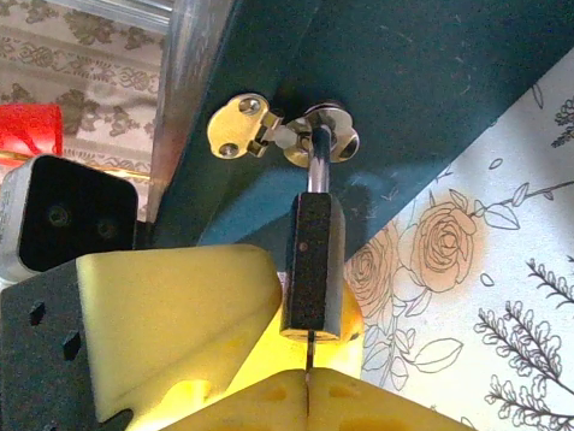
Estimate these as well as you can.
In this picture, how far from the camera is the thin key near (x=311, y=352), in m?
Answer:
0.092 m
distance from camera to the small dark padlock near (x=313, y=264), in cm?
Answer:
9.2 cm
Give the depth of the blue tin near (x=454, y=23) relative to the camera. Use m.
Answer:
0.092 m
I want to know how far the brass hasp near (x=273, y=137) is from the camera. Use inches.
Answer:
4.2 in
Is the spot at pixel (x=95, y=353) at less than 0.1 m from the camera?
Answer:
yes
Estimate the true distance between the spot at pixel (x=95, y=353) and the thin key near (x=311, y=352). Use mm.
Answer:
40 mm
